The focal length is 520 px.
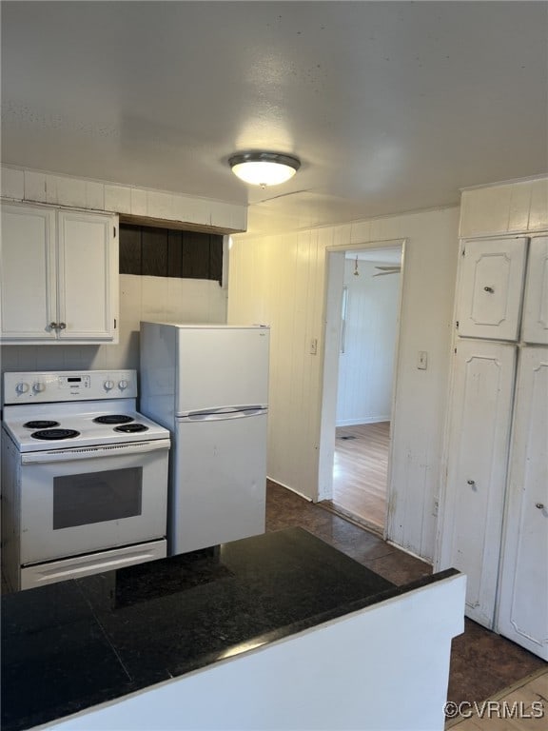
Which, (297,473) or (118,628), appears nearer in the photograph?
(118,628)

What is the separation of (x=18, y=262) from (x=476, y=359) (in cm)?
234

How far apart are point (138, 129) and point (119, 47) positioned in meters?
0.64

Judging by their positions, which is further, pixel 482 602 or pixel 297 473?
pixel 297 473

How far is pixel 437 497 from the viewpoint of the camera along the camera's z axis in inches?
126

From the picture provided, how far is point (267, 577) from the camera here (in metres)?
1.29

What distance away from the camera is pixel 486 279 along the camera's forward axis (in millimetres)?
2582

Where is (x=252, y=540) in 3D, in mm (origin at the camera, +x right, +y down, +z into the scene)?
(-62, 505, 1512)

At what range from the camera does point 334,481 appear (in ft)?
15.6

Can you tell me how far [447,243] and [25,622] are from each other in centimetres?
288

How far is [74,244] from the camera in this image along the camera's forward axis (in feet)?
9.05

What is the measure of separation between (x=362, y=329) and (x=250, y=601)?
19.8 feet

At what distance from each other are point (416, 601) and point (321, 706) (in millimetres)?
260

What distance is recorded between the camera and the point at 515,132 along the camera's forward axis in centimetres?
182

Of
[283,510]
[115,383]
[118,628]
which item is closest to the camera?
[118,628]

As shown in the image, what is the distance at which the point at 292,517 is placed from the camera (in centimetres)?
395

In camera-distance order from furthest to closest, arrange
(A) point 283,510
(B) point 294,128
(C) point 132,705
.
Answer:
(A) point 283,510 → (B) point 294,128 → (C) point 132,705

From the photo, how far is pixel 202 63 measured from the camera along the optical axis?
137 centimetres

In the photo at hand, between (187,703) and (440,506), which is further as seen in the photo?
(440,506)

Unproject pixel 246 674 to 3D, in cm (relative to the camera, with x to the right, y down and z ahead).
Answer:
(-4, 48, 81)

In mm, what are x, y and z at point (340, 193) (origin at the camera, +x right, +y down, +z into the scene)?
(363, -944, 2871)

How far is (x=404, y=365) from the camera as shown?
3.42 metres

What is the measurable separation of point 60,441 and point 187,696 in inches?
76.0
